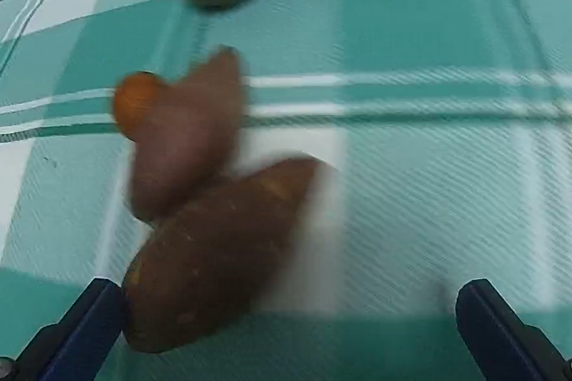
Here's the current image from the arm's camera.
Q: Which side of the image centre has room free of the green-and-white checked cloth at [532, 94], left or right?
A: Left.
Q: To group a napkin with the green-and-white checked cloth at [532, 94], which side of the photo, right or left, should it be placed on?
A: Right.
